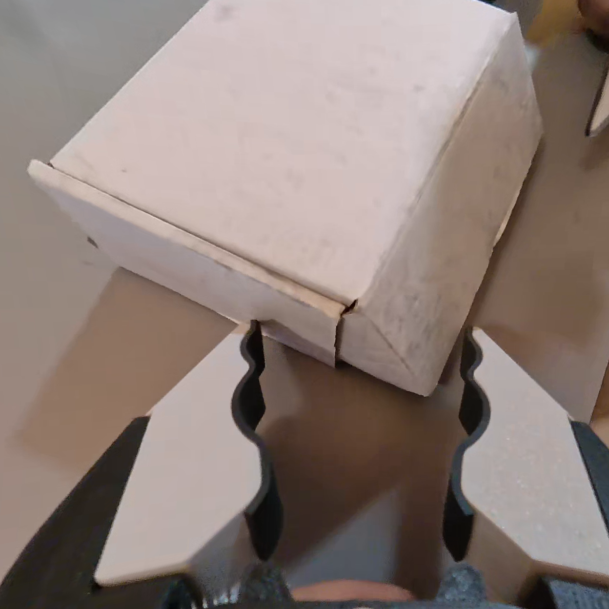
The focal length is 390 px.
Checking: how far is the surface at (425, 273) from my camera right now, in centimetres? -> 13.0 centimetres
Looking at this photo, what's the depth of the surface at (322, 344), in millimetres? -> 138 millimetres
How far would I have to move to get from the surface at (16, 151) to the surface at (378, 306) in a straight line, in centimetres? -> 19.4 centimetres
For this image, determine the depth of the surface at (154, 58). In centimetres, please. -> 15.9 centimetres
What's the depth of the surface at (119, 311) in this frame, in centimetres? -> 17.9 centimetres
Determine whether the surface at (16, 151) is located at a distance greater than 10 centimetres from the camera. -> yes
